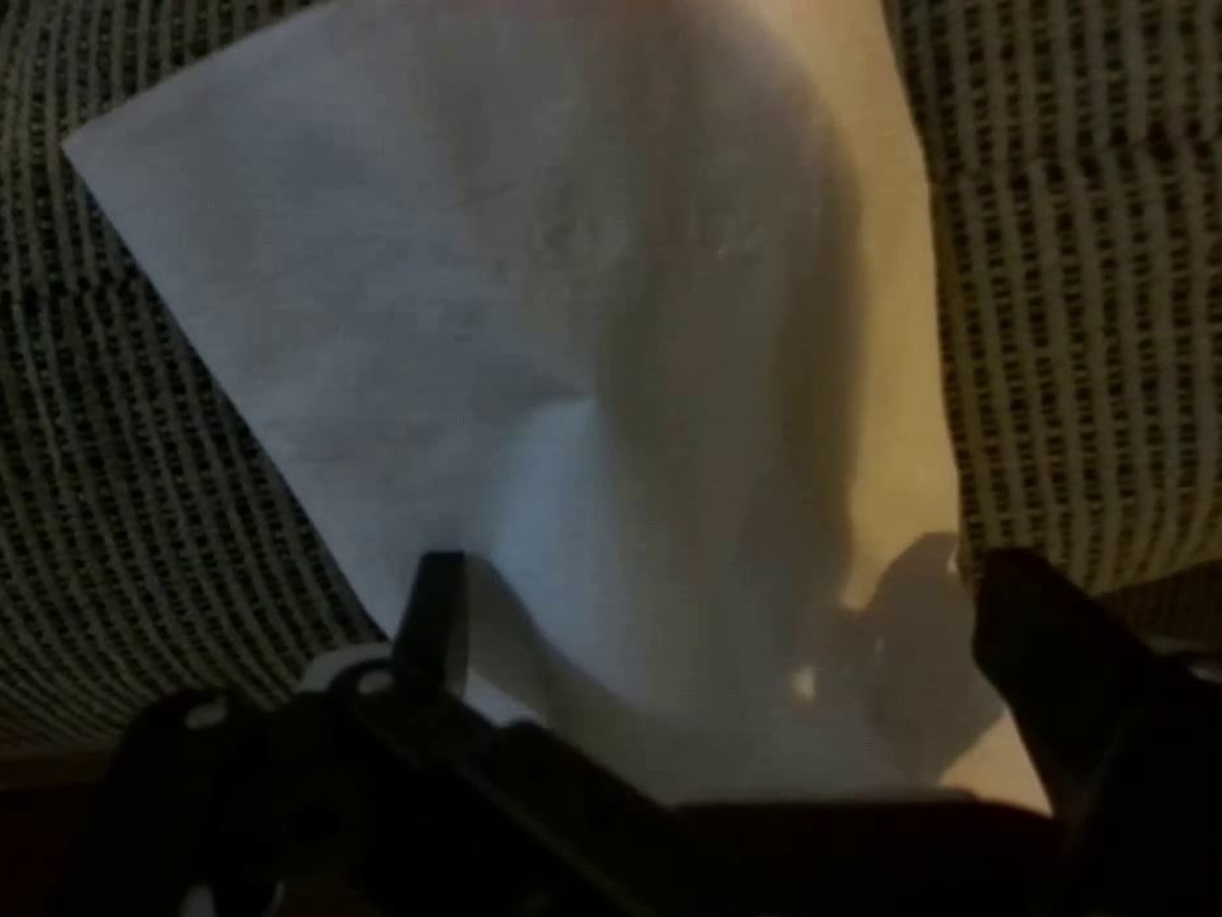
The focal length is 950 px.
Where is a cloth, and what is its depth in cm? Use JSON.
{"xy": [527, 229], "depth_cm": 14.0}
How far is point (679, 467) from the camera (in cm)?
14.9
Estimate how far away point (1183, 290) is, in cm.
15.1
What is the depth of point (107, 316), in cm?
17.5
